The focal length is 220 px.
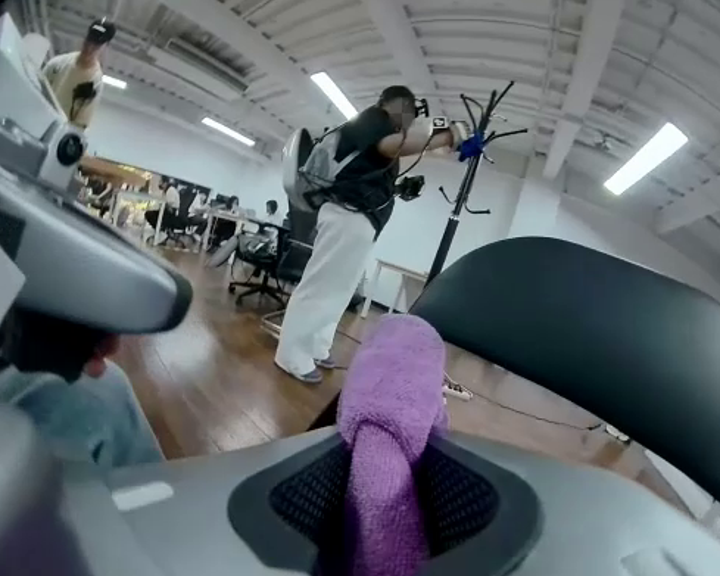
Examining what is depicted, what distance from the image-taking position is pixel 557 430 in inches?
41.71

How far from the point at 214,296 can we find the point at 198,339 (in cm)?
82.2

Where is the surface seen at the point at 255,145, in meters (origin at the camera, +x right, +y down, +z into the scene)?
(-2.489, -3.356, 4.699)

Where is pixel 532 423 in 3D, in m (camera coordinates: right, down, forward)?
(1.227, 0.960, 1.130)

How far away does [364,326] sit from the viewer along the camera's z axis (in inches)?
94.23

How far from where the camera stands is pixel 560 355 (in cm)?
14.7

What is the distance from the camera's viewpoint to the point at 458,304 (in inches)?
9.21

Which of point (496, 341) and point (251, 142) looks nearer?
point (496, 341)

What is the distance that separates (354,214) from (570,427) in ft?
7.370

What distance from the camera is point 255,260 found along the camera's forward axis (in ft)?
5.900

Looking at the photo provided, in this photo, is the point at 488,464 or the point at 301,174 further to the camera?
the point at 301,174

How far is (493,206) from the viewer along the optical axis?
268.6cm

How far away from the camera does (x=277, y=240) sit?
5.870 ft

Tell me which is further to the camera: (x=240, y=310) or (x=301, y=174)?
(x=240, y=310)

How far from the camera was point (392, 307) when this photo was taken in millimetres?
3313

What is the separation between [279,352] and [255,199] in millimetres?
4716

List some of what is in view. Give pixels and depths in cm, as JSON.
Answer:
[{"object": "cloth", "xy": [386, 460], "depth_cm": 6.3}]

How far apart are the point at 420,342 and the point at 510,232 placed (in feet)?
10.337
